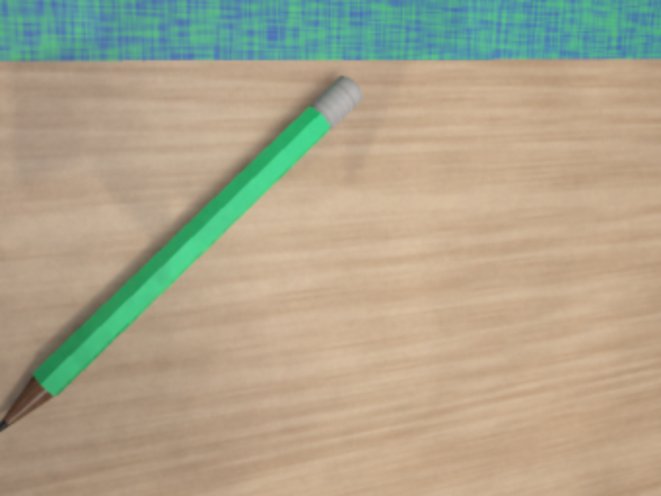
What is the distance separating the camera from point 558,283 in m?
0.292

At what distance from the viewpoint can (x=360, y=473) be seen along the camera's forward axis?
0.265 m

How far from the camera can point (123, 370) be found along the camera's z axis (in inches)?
8.47

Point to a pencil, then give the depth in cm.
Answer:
[185, 248], 20.7 cm

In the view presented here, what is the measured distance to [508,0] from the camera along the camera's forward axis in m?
0.257

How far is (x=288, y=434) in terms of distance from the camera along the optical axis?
0.811ft

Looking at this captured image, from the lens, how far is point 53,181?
0.195m

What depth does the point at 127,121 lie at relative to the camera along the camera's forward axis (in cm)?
20.2
